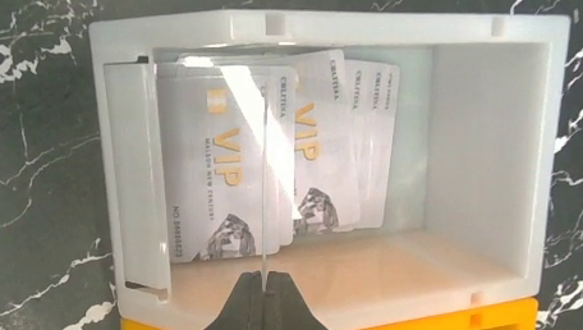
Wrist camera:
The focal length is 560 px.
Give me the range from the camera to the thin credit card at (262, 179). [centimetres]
26.4 cm or so.

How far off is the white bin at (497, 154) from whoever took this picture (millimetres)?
About 253 mm.

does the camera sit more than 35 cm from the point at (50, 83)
No

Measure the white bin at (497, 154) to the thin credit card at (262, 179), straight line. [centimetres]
Just about 10.8 cm.

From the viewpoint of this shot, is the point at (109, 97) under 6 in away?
No

